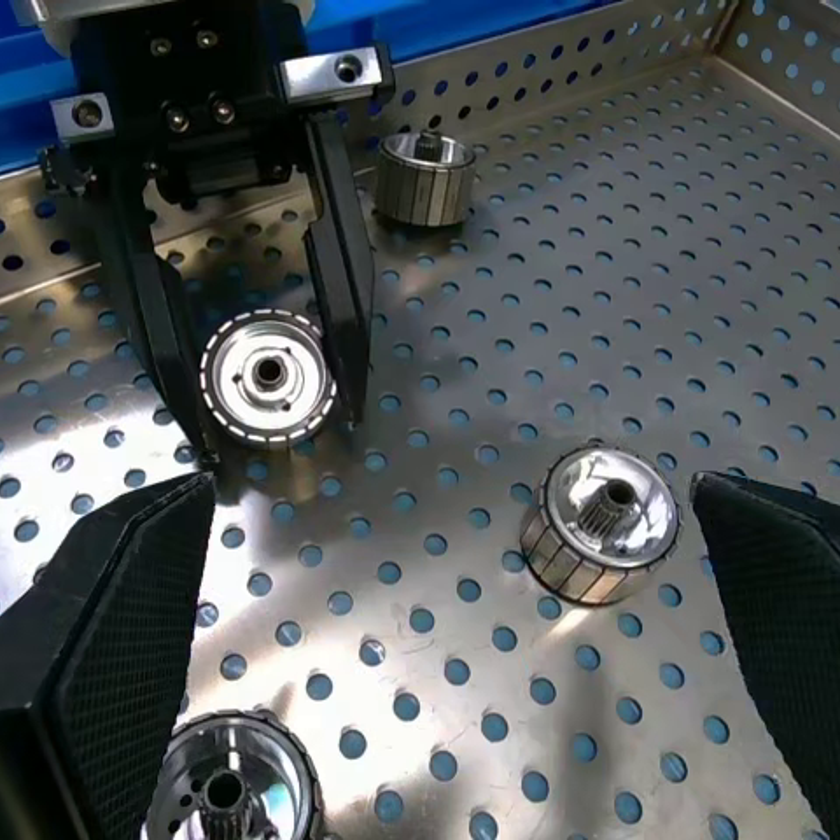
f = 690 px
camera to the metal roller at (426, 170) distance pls 23.1 centimetres
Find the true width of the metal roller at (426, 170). 3.4 centimetres
